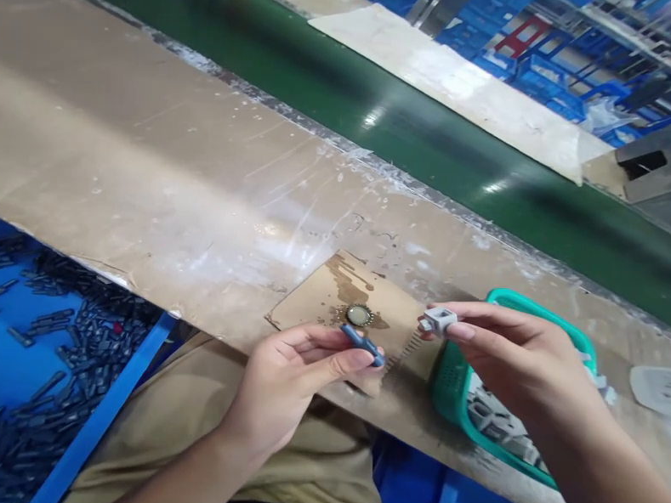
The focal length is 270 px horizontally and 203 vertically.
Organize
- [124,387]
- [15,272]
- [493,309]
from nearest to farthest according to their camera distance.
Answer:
[493,309]
[124,387]
[15,272]

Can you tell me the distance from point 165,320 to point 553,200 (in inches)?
31.54

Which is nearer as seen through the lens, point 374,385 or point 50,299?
point 374,385

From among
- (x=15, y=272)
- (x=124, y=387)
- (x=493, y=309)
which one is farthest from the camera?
(x=15, y=272)

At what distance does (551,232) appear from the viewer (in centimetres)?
61.4

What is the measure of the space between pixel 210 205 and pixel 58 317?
334mm

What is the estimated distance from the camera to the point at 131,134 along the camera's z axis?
0.936 ft

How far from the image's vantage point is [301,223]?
13.59 inches

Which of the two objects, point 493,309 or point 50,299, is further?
point 50,299

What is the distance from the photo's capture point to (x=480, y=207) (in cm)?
54.4

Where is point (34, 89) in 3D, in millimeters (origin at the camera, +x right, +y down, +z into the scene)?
(-356, -261, 248)

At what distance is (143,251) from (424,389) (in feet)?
1.17

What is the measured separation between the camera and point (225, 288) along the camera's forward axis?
0.858ft

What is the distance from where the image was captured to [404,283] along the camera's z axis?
0.38 meters

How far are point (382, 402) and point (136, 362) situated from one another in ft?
0.90

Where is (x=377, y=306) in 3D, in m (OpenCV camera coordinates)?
(0.044, 0.084, 0.336)

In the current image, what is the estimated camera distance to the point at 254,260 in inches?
11.45

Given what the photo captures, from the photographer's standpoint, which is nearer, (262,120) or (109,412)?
(109,412)

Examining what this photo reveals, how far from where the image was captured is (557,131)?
3.078ft

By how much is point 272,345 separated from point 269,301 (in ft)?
0.26

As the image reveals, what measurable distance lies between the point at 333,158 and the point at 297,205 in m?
0.14

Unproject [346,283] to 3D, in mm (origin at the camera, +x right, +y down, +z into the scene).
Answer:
(9, 50, 330)

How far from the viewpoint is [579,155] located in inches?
36.57
